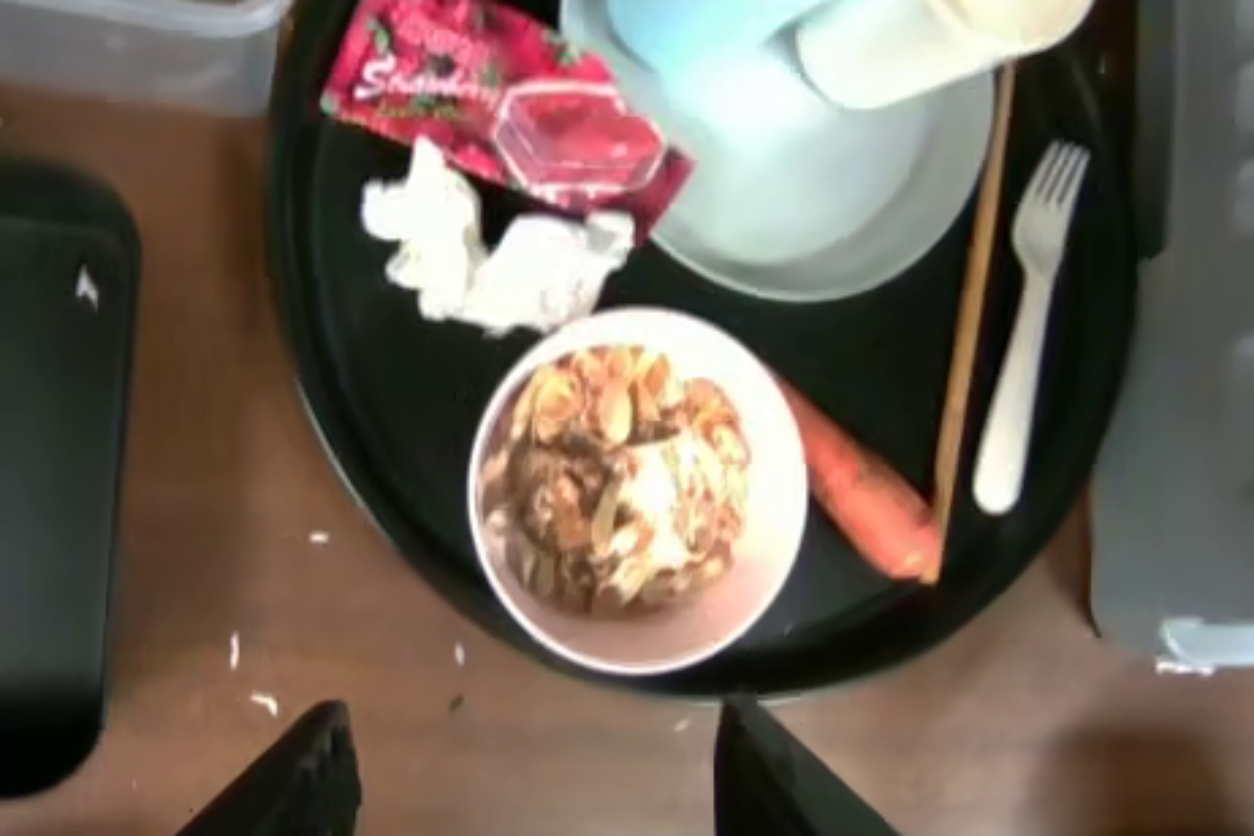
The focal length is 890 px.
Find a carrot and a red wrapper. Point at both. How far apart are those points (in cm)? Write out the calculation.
Carrot: pixel (880, 514), depth ≈ 33.8 cm
Red wrapper: pixel (460, 74), depth ≈ 31.0 cm
Difference in the image plane ≈ 22.4 cm
Depth difference = 33.8 - 31.0 = 2.8 cm
Total distance = √(difference in the image plane² + depth difference²) = √(22.4² + 2.8²) = 22.6 cm
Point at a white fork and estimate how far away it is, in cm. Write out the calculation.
Position in the image: (1049, 199)
Opposite edges: (986, 512), (1061, 142)
Apparent size = √((1061 - 986)² + (512 - 142)²) = 378 px
Real size ≈ 16.8 cm
Distance = focal length × real size / apparent size = 890 × 16.8 / 378 = 39.6 cm
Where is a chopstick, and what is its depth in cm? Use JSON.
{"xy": [948, 470], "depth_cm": 37.2}
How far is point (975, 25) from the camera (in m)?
0.288
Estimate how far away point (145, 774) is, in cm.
29.9
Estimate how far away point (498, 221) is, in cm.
33.0
